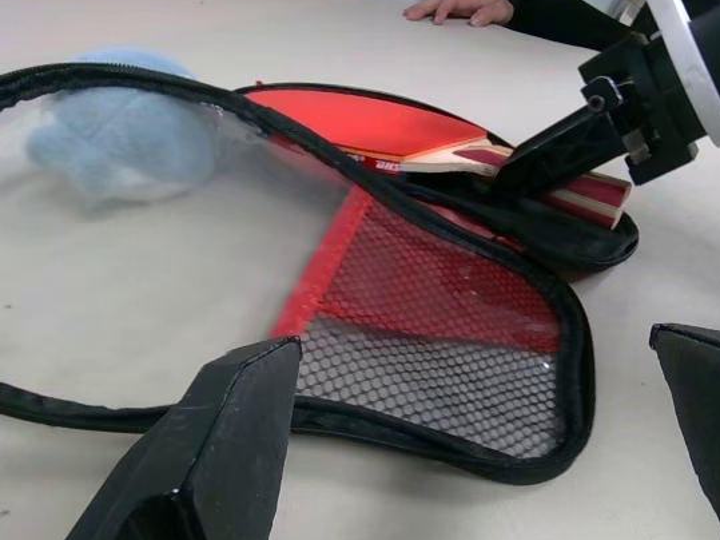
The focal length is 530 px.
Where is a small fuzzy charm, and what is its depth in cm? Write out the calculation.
Position in the image: (131, 146)
Opposite edges: (122, 88), (122, 201)
Apparent span = 201 − 88 = 113 px
Actual span ≈ 5.1 cm
Depth = focal length × actual span / apparent span = 530 × 5.1 / 113 = 23.9 cm
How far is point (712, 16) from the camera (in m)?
0.209
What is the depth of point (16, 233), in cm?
21.4
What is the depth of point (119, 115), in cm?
23.5
